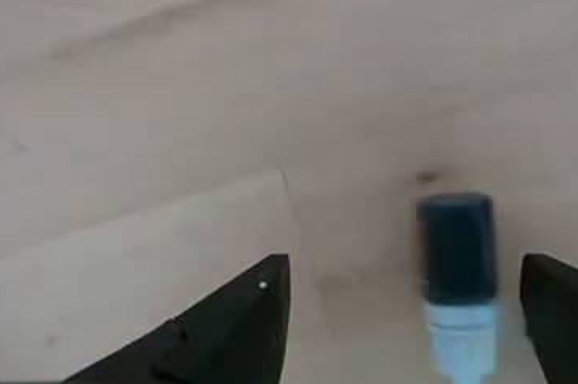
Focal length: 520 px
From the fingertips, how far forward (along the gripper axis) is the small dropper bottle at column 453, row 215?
1.3 centimeters
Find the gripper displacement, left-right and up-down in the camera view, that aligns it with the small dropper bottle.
Right: 1.2 centimeters, then up: 0.7 centimeters
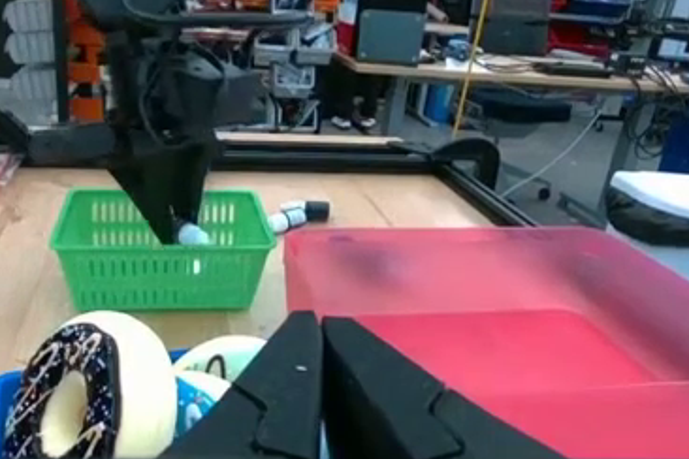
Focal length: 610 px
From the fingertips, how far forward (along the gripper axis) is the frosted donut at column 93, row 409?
8.5 centimeters
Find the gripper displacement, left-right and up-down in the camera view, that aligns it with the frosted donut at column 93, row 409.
Left: 7.0 centimeters, then down: 8.1 centimeters
